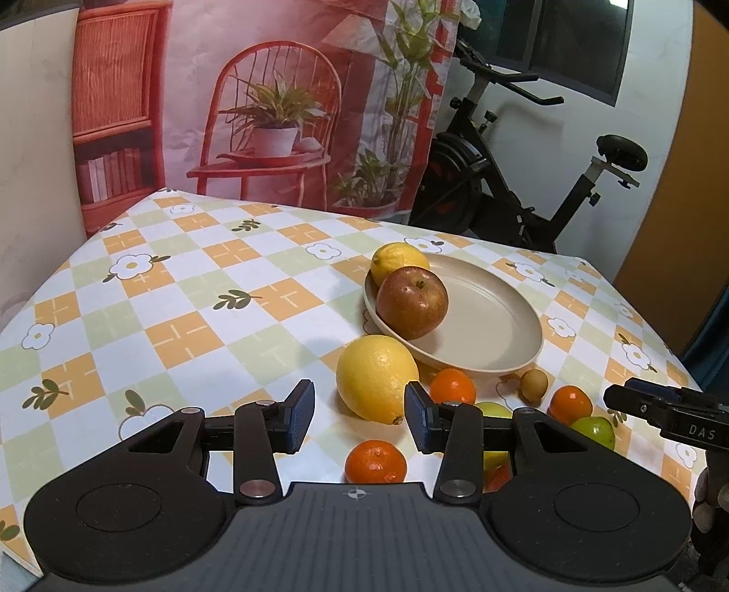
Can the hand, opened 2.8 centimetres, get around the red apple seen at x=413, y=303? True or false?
False.
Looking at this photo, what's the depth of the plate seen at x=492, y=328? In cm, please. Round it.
35 centimetres.
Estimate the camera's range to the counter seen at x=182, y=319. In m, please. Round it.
0.28 metres.
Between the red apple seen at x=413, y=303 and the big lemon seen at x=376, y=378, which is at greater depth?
The red apple.
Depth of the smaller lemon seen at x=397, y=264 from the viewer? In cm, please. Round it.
32 centimetres.
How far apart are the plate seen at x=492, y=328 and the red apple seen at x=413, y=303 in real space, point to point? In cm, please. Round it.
13 centimetres.
